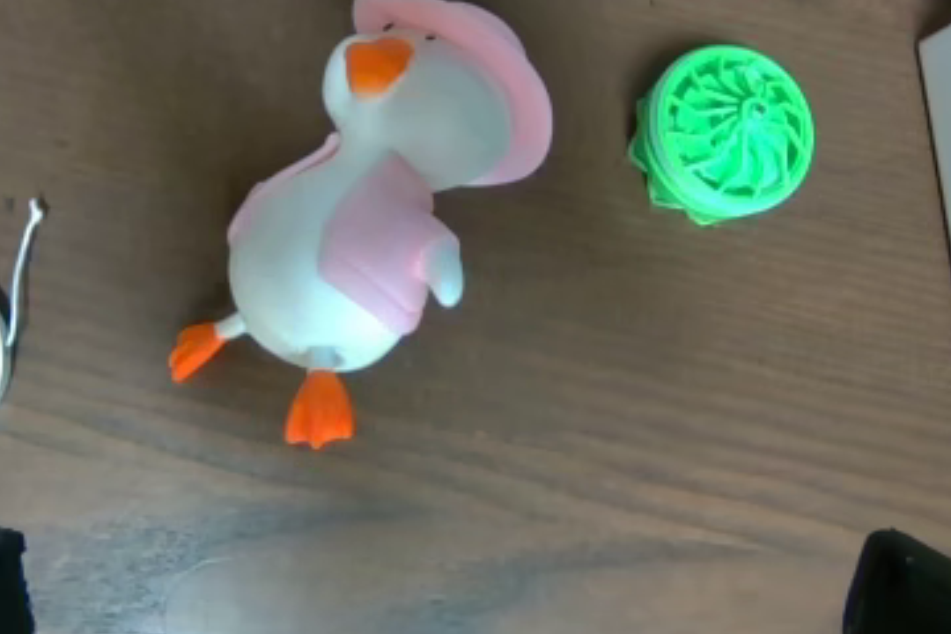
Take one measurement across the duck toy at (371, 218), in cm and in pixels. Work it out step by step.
Actual span ≈ 10.4 cm
Edges: (291, 364), (487, 10)
Span in the image = √((487 - 291)² + (364 - 10)²) = 405 px
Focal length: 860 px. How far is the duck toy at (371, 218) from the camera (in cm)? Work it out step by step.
Depth = focal length · actual span / span in the image = 860 · 10.4 / 405 = 22.1 cm
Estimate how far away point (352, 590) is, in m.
0.242
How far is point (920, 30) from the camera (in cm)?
29.7
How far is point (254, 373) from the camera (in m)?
0.247
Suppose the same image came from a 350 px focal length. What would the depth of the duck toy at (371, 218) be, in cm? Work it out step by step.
Depth = focal length · actual span / span in the image = 350 · 10.4 / 405 = 9.0 cm
